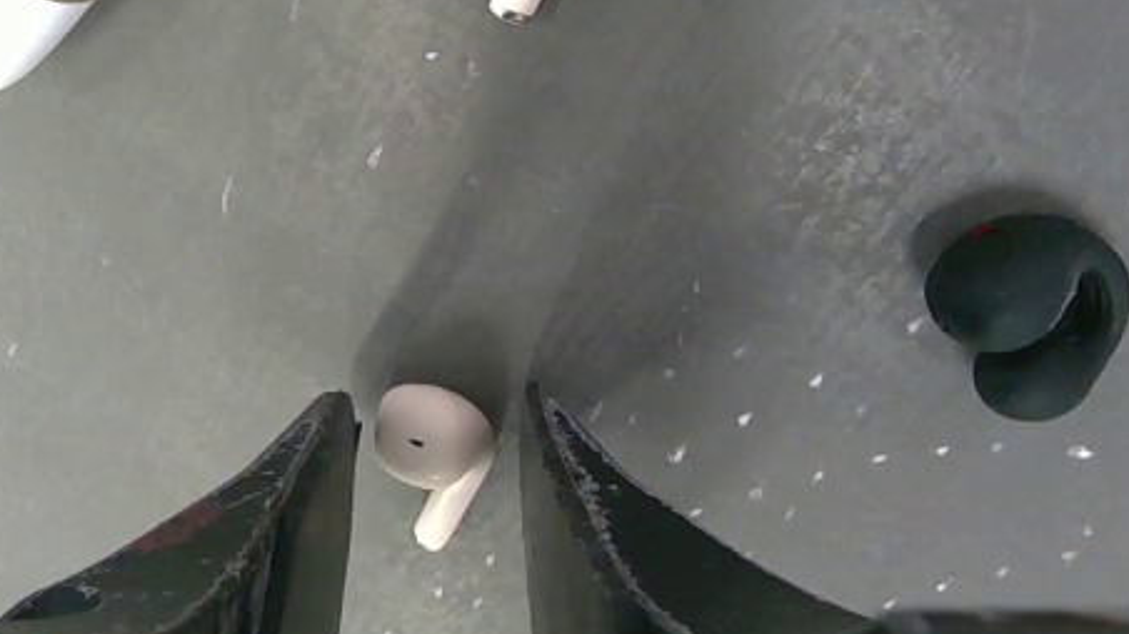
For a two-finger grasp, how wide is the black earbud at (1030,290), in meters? 0.02 m
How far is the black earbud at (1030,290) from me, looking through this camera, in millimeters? 116 mm
